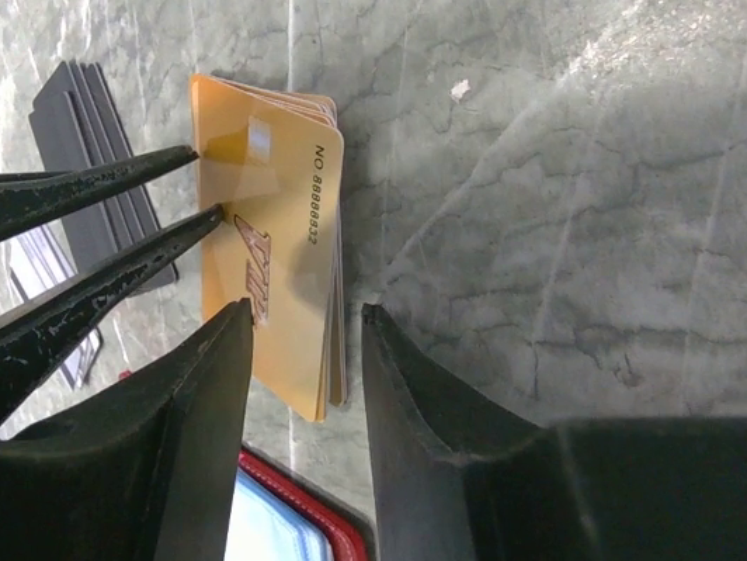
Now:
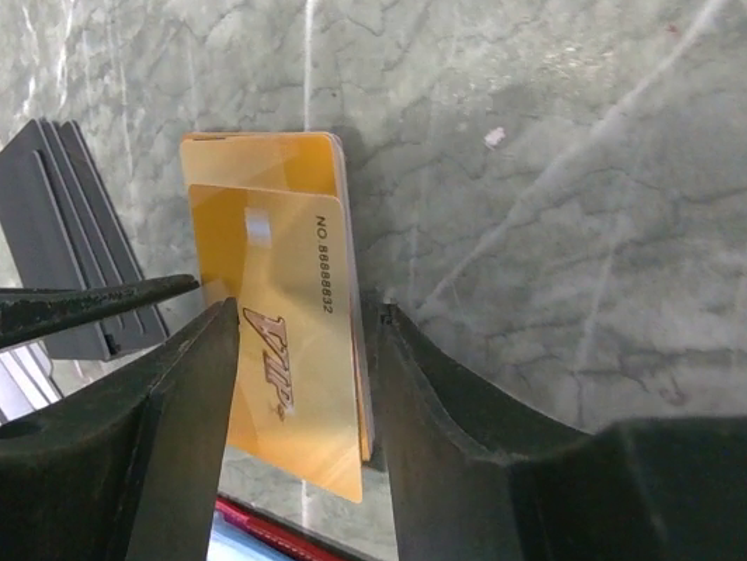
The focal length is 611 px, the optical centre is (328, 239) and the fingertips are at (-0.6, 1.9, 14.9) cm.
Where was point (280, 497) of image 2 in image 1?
[271, 439]
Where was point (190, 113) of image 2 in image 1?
[191, 57]
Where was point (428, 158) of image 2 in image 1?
[399, 110]
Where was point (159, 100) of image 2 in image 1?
[165, 44]
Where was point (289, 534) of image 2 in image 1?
[279, 476]
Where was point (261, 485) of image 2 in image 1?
[256, 426]
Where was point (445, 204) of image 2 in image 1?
[414, 159]
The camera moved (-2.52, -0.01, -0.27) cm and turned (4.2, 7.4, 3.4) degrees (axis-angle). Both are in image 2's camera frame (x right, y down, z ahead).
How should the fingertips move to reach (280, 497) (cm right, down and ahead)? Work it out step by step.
Same point in image 1: (271, 439)
Lens distortion: small
Corrected for the turn = (271, 439) rotated by (-4.2, -7.4, -3.4) degrees = (201, 500)
Disparity in x = 201 − 280 = -79 px
Pixels from centre = 201 − 328 = -127 px
Depth = (focal length × move right − pixels from centre × move ahead) ÷ disparity = (611 × (-2.52) − (-127) × (-0.27)) ÷ (-79) = (-1539.72 − 34.29) ÷ (-79) = -1574.01 ÷ (-79) = 19.9 cm
Right of the camera = (x − centre x) × depth ÷ focal length = (280 − 328) × 19.9 ÷ 611 = -1.6 cm
Down from the camera = (y − centre y) × depth ÷ focal length = (497 − 239) × 19.9 ÷ 611 = 8.4 cm
Offset = (right, down, depth) − fingertips = (-1.6, 8.4, 19.9) − (-0.6, 1.9, 14.9) = (-1.0, 6.5, 5.0) cm
Between the fingers? no
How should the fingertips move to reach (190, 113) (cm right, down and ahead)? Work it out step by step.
Same point in image 1: (191, 57)
Lens distortion: small
Corrected for the turn = (191, 57) rotated by (-4.2, -7.4, -3.4) degrees = (99, 110)
Disparity in x = 99 − 190 = -91 px
Pixels from centre = 99 − 328 = -229 px
Depth = (focal length × move right − pixels from centre × move ahead) ÷ disparity = (611 × (-2.52) − (-229) × (-0.27)) ÷ (-91) = (-1539.72 − 61.83) ÷ (-91) = -1601.55 ÷ (-91) = 17.6 cm
Right of the camera = (x − centre x) × depth ÷ focal length = (190 − 328) × 17.6 ÷ 611 = -4.0 cm
Down from the camera = (y − centre y) × depth ÷ focal length = (113 − 239) × 17.6 ÷ 611 = -3.6 cm
Offset = (right, down, depth) − fingertips = (-4.0, -3.6, 17.6) − (-0.6, 1.9, 14.9) = (-3.4, -5.5, 2.7) cm
Between the fingers? no
